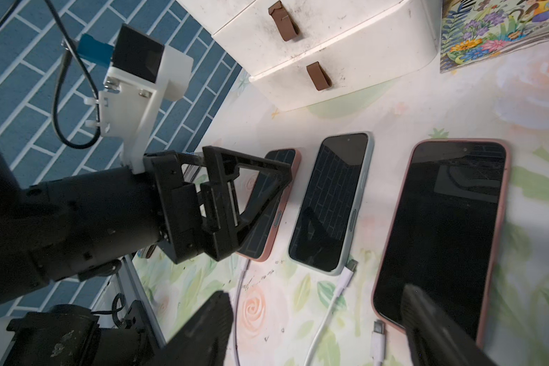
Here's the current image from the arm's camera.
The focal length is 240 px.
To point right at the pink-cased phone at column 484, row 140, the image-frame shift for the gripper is up.
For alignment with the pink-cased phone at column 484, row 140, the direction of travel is right.
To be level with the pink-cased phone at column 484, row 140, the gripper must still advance 12.0 cm.
